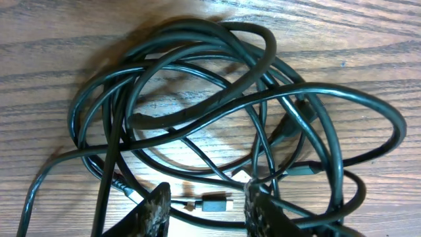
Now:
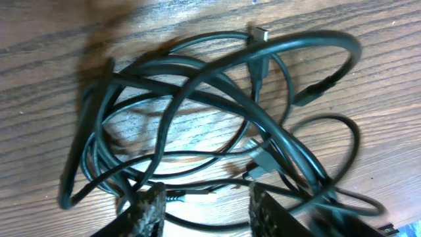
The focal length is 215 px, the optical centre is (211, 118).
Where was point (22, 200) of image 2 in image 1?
[84, 188]
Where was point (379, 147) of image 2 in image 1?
[403, 207]
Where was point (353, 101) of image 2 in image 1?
[394, 160]
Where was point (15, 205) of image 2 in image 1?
[77, 190]
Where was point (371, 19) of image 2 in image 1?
out of view
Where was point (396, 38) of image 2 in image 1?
out of view
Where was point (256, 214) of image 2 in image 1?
on the gripper
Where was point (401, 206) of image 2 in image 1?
out of view
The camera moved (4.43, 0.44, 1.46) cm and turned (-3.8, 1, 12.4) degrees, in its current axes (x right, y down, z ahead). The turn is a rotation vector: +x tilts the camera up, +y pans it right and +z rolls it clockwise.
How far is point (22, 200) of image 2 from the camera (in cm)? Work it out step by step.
In image 1: (84, 188)
Lens distortion: small
Corrected for the turn = (84, 188) rotated by (3.8, -1, -12.4) degrees = (98, 199)
Disparity in x = 98 - 22 = 76 px
Pixels from centre = 98 - 211 = -113 px
Depth = (focal length * move right - pixels from centre * move ahead) / disparity = (215 * 4.43 - (-113) * 1.46) / 76 = (952.45 - (-164.98)) / 76 = 1117.43 / 76 = 14.7 cm
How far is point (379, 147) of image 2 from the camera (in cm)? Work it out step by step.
In image 1: (403, 207)
Lens distortion: small
Corrected for the turn = (403, 207) rotated by (3.8, -1, -12.4) degrees = (406, 149)
Disparity in x = 406 - 379 = 27 px
Pixels from centre = 406 - 211 = 195 px
Depth = (focal length * move right - pixels from centre * move ahead) / disparity = (215 * 4.43 - 195 * 1.46) / 27 = (952.45 - 284.7) / 27 = 667.75 / 27 = 24.7 cm
